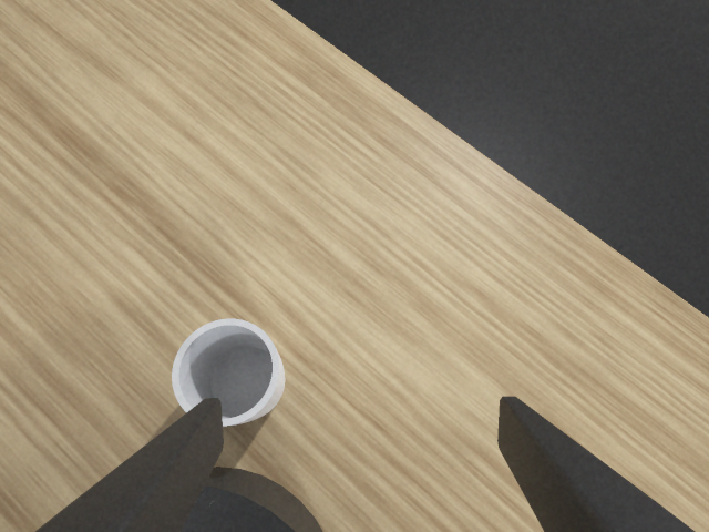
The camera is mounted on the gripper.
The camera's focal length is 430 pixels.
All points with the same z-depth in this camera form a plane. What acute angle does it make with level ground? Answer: 20 deg.
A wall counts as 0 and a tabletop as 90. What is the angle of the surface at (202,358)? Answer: 1 deg.
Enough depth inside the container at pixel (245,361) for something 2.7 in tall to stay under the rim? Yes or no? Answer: No.
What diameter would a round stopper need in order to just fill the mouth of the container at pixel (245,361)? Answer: 1.2 in.
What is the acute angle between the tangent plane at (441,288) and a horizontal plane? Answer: 0 deg.
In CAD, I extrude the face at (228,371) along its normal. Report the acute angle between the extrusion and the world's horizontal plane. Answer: 90 deg.
